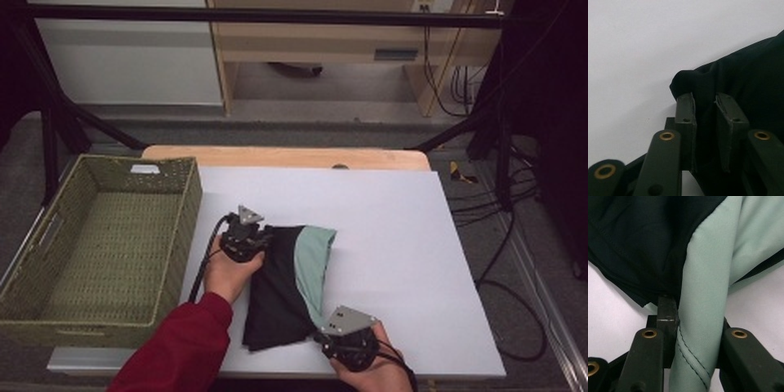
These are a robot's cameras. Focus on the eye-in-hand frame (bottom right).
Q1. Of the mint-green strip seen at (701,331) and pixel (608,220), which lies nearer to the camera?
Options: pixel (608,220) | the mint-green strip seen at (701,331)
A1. the mint-green strip seen at (701,331)

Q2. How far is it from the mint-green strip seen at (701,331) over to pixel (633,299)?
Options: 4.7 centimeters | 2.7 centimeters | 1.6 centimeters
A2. 4.7 centimeters

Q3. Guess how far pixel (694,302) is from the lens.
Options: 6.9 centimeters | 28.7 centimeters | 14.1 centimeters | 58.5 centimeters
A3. 6.9 centimeters

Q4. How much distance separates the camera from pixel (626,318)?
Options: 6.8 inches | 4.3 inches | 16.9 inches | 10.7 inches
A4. 4.3 inches

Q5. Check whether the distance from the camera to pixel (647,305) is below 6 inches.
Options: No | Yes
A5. Yes

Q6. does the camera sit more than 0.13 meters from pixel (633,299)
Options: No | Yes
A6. No

